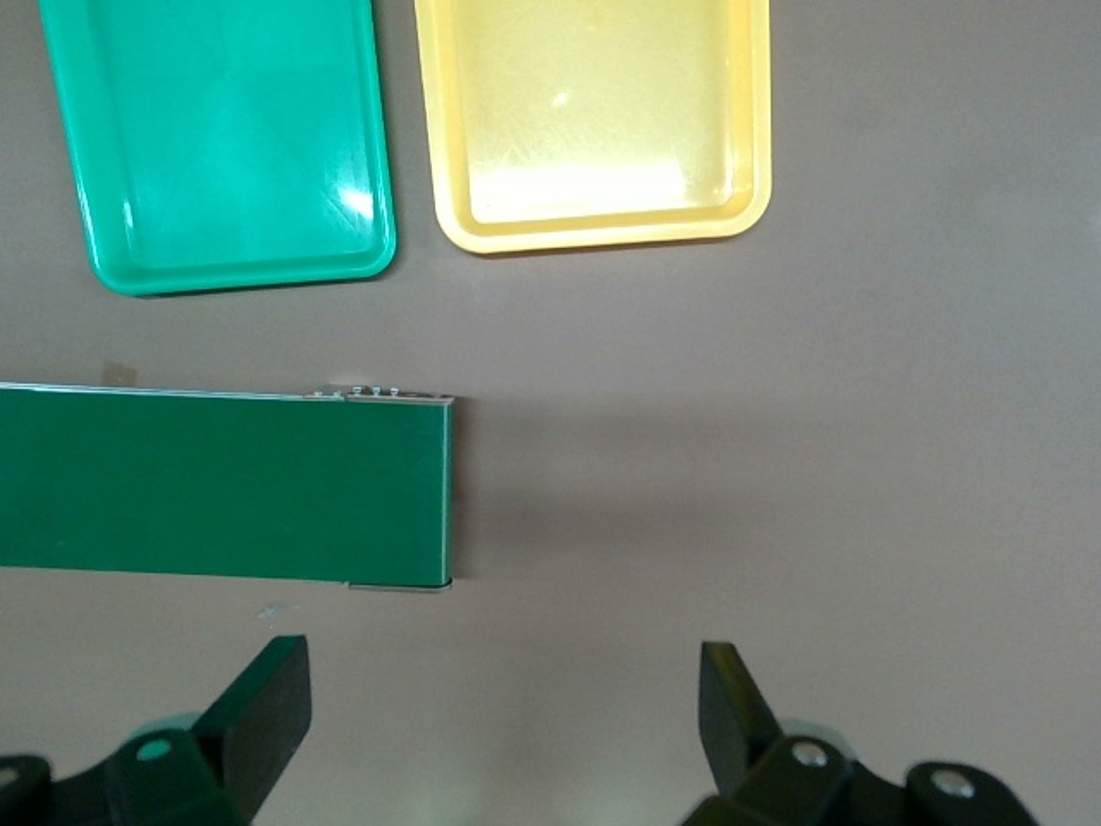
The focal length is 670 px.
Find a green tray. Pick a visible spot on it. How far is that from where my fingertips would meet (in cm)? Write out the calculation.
Where the fingertips would meet: at (511, 658), depth ≈ 16.4 cm
Green tray: at (222, 145), depth ≈ 54.1 cm
Forward = object depth - fingertip depth = 54.1 - 16.4 = 37.7 cm
Right of the fingertips ≈ -26.2 cm
Down from the fingertips ≈ -28.2 cm
Total distance = sqrt(forward^2 + right^2 + down^2) = sqrt(37.7^2 + (-26.2)^2 + (-28.2)^2) = 53.9 cm
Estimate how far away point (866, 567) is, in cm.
60.0
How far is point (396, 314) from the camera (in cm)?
56.4
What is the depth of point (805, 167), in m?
0.54
